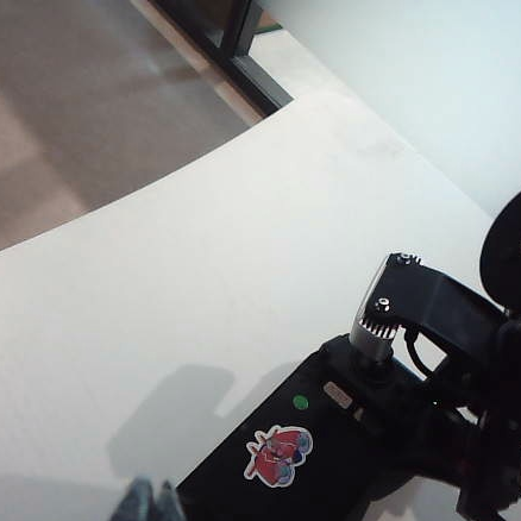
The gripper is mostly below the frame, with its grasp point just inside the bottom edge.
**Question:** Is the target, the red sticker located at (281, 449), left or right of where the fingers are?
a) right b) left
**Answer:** a

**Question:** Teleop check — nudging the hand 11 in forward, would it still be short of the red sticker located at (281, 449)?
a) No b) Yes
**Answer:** a

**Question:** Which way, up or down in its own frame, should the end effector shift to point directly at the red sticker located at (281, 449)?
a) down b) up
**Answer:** a

